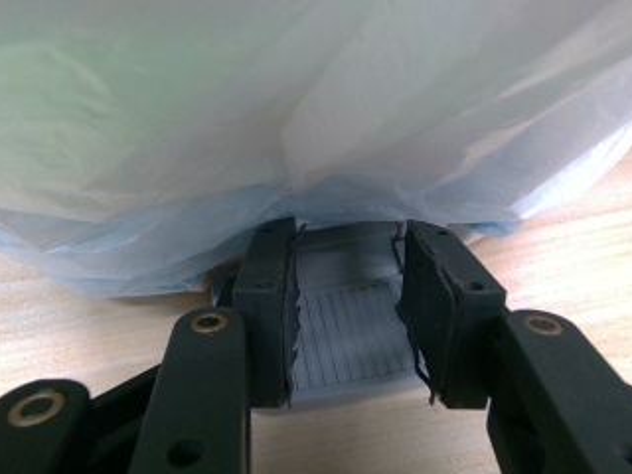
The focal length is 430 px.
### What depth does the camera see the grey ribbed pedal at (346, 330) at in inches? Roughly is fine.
It's roughly 4 inches from the lens.

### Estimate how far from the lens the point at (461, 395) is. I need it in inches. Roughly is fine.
Around 3 inches.

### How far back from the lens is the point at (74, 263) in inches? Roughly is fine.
Around 3 inches.

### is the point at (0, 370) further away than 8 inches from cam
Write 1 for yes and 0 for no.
0

